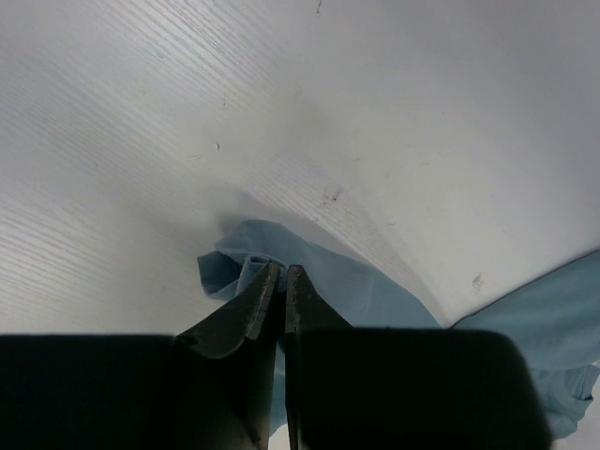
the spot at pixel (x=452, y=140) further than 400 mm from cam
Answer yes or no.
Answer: no
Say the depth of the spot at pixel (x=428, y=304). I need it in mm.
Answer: approx. 352 mm
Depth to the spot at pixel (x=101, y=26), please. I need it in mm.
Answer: approx. 198 mm
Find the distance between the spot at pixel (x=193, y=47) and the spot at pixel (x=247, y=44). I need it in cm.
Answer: approx. 3.3 cm
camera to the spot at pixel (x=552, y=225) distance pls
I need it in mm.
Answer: approx. 381 mm
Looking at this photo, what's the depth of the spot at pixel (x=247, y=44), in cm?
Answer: approx. 22.6 cm
